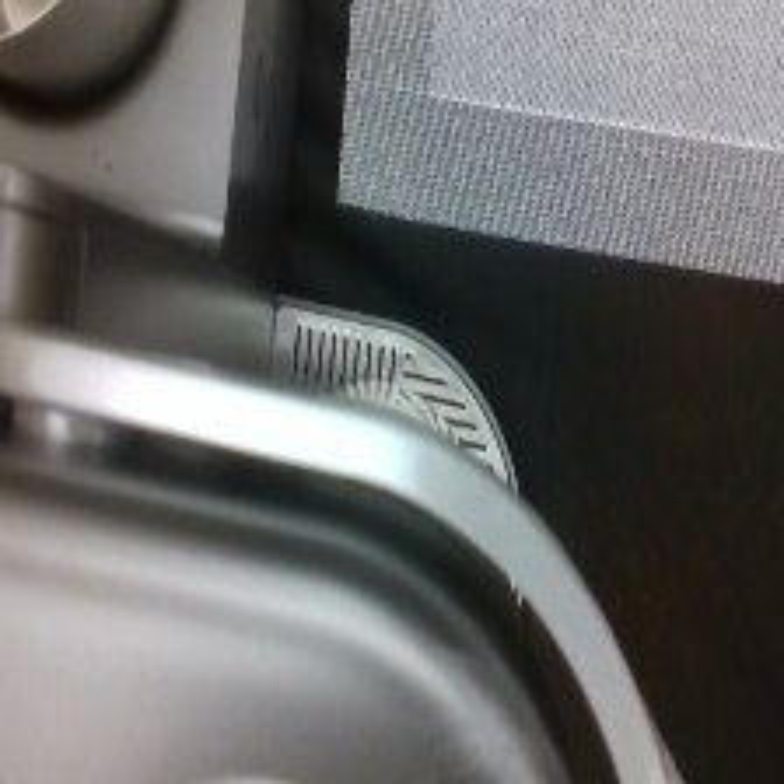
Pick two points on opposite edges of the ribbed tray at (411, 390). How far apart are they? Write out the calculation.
Physical span ≈ 10.8 cm
Edge pixels: (277, 320), (494, 425)
Span in pixels = √((494 - 277)² + (425 - 320)²) = 241 px
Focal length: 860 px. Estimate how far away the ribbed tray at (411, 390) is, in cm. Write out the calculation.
Depth = focal length × physical span / span in pixels = 860 × 10.8 / 241 = 38.5 cm
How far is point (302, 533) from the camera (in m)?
0.128
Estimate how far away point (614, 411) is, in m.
0.423
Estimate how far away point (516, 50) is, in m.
0.423
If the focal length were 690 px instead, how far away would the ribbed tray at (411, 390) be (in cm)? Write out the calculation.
Depth = focal length × physical span / span in pixels = 690 × 10.8 / 241 = 30.9 cm
